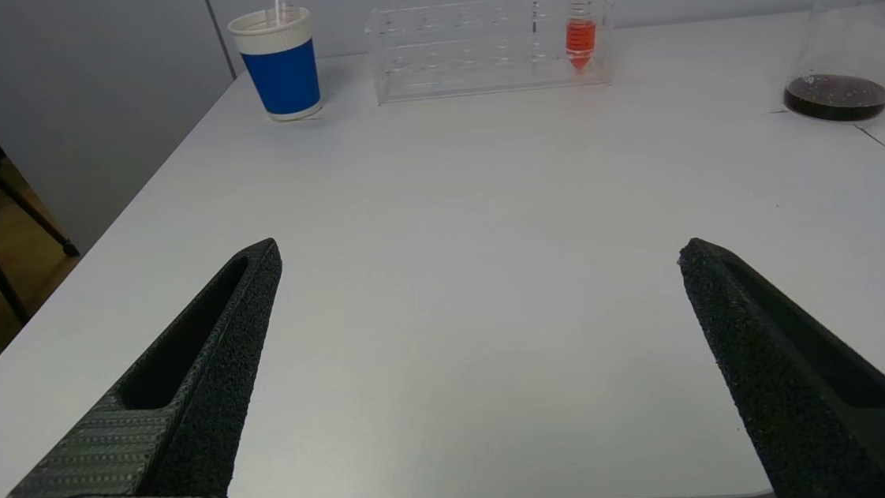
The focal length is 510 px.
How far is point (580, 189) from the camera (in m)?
0.376
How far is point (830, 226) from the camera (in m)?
0.317
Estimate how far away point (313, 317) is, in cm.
30.3
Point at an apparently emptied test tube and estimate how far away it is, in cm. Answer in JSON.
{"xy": [580, 17], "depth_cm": 50.1}
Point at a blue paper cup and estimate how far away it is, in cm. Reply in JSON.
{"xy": [274, 47], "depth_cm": 47.7}
